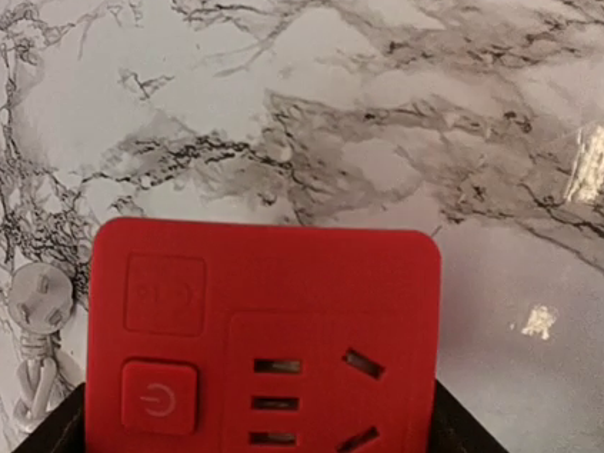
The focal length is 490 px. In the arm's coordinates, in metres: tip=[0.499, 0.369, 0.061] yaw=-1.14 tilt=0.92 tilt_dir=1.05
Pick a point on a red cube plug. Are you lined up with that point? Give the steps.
Red cube plug: at (262, 355)
Going straight down, the gripper lands at: (247, 407)
Gap right in the picture ≈ 0.017 m
Gap up in the picture ≈ 0.014 m
Picture right, in the arm's axes = (cos(yaw), sin(yaw)) = (cos(-1.14), sin(-1.14)) = (0.418, -0.909)
Picture up, in the arm's axes = (-sin(yaw), cos(yaw)) = (0.909, 0.418)
Move = gap right × picture right + gap up × picture up = 0.017 × (0.418, -0.909) + 0.014 × (0.909, 0.418) = (0.020, -0.010) m
Goal = tip + move = (0.499, 0.369) + (0.020, -0.010) = (0.519, 0.359) m
Distance to move = √(0.020² + (-0.010)²) = 0.022 m
Lined up (within 0.02 m)? 0.022 ≥ 0.02, so no
